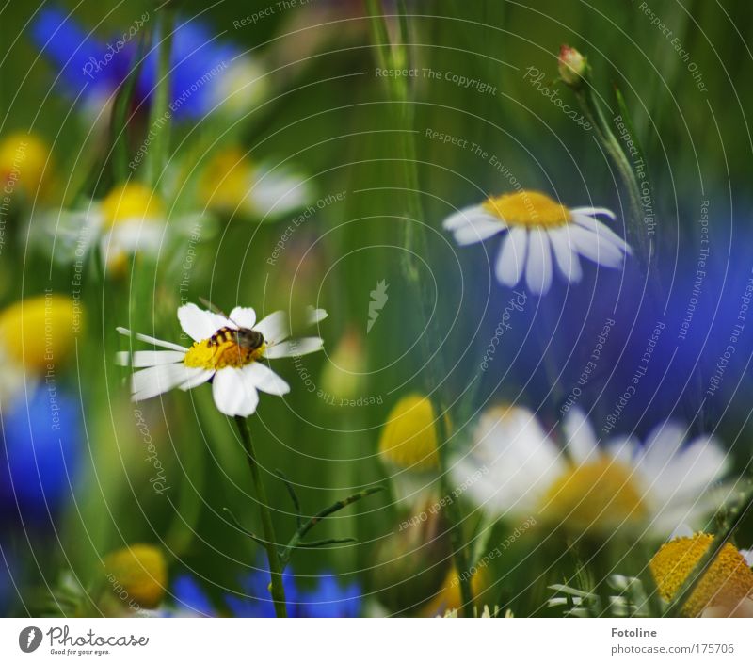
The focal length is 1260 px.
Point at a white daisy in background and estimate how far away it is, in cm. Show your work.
Location: (591, 475)
Edge pixels: (456, 461), (727, 492)
Apparent size = √((727 − 456)² + (492 − 461)²) = 273 px
True size ≈ 3.3 cm
Depth = focal length × true size / apparent size = 1260 × 3.3 / 273 = 15.2 cm
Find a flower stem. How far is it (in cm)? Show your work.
Location: (265, 521)
Edge pixels: (243, 417), (284, 617)
Apparent size = √((284 − 243)² + (617 − 417)²) = 204 px
True size ≈ 2.5 cm
Depth = focal length × true size / apparent size = 1260 × 2.5 / 204 = 15.4 cm
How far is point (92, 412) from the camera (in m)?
0.152
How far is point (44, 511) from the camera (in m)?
0.152
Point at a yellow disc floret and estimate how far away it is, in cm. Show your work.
Location: (595, 498)
Edge pixels: (543, 501), (641, 494)
Apparent size = √((641 − 543)² + (501 − 494)²) = 98 px
True size ≈ 1.2 cm
Depth = focal length × true size / apparent size = 1260 × 1.2 / 98 = 15.4 cm
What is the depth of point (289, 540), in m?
0.151
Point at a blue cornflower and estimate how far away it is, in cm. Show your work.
Location: (118, 57)
Edge pixels: (35, 42), (261, 86)
Apparent size = √((261 − 35)² + (86 − 42)²) = 230 px
True size ≈ 2.8 cm
Depth = focal length × true size / apparent size = 1260 × 2.8 / 230 = 15.3 cm
